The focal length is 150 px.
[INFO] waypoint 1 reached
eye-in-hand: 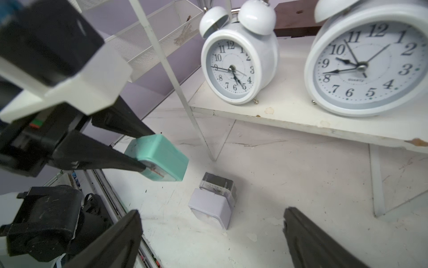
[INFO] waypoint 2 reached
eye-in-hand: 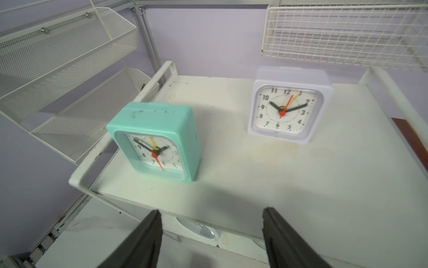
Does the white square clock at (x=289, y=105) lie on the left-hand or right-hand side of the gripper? Right.
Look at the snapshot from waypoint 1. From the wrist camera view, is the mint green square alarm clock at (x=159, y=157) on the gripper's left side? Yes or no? Yes.
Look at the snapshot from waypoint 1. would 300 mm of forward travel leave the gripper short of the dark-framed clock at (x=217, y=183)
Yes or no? No.
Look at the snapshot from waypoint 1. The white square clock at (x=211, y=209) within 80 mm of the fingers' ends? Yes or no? No.
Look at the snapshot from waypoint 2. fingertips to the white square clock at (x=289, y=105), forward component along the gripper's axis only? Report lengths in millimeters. 70 mm.
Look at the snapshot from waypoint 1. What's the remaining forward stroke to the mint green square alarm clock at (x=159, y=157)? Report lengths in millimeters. 74 mm.
